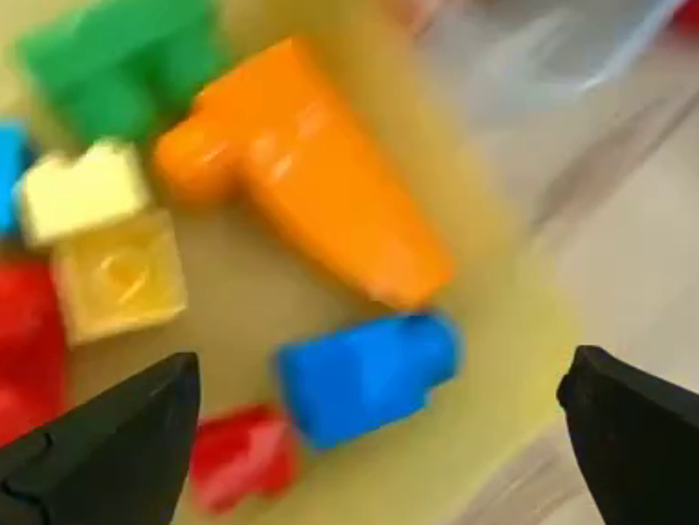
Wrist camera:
> How long would a straight line from point [459, 111] to point [529, 19] be in meters?
0.054 m
> how far is it point [637, 353] to point [362, 456]
I need it in meters.
0.126 m
> How far are point [204, 156] and point [250, 491] from each other in meters?
0.108 m
> Does point [204, 156] appear closer to the camera than point [285, 22] in this picture? (yes/no)
Yes
> camera to point [637, 353] distance pls
I need it in meters.
0.252 m
> What is the depth value of point [362, 456] in meters?
0.217 m
> Estimate the camera's range to point [459, 111]. I need it in meters.
0.242 m
> i need the depth for point [250, 491]
I need it in meters.
0.191 m
